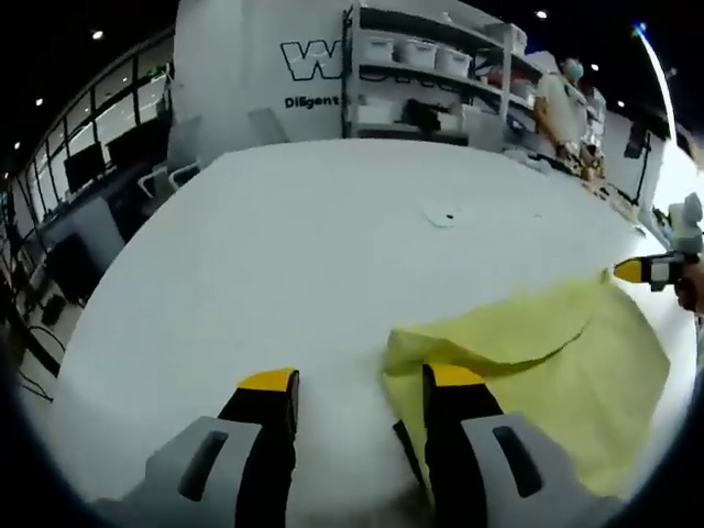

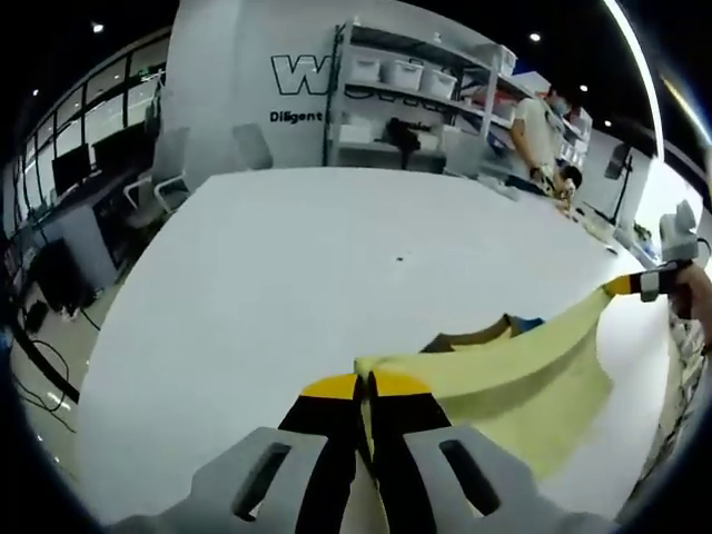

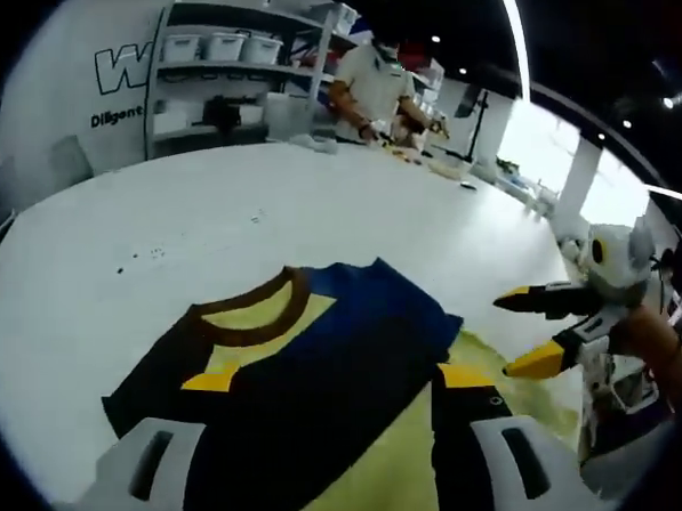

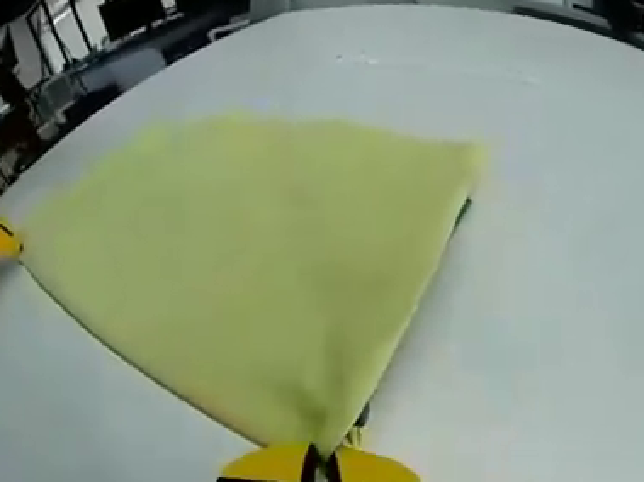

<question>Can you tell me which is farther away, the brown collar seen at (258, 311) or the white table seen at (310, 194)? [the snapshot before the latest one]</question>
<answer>It would be the white table.</answer>
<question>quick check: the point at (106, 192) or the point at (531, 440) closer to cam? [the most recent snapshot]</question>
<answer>The point at (531, 440) is nearer the lens.</answer>
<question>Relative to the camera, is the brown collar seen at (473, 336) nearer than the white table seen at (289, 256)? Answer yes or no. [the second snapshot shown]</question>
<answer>yes</answer>
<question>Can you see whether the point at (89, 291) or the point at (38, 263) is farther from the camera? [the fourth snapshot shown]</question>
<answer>That's the point at (38, 263).</answer>
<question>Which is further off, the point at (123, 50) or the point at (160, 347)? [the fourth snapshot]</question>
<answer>The farther one is the point at (123, 50).</answer>
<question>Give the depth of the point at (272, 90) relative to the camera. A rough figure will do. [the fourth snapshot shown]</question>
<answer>It's about 15 inches away.</answer>
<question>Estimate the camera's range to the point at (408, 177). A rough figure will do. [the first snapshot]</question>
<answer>It's 16 inches away.</answer>
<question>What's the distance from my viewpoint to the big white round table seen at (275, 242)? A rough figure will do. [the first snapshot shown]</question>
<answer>I'd estimate 9 inches.</answer>
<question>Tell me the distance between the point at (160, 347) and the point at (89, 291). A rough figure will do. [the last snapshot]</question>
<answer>roughly 3 inches</answer>
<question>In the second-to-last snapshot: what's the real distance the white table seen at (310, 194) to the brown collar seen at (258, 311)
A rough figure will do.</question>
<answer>That's roughly 13 inches.</answer>
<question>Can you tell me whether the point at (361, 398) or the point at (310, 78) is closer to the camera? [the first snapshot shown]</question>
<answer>The point at (361, 398) is nearer the lens.</answer>
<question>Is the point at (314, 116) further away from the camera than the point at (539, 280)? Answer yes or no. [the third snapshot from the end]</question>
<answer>yes</answer>
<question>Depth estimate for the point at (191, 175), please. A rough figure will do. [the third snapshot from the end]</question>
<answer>Estimated at 66 inches.</answer>
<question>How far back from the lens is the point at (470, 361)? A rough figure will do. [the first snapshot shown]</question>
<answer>About 5 inches from the camera.</answer>
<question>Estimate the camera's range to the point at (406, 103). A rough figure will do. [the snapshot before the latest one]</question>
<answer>Around 50 inches.</answer>
